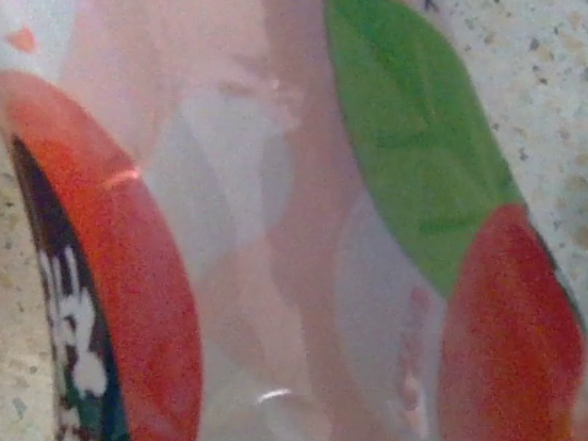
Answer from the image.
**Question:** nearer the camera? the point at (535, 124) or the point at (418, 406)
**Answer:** The point at (418, 406) is closer.

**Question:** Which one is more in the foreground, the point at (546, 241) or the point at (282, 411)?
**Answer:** Pretty sure it's the point at (282, 411).

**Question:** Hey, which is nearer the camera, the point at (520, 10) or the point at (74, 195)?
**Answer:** The point at (74, 195) is nearer.

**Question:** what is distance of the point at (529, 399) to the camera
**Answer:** That's 5.0 centimeters.

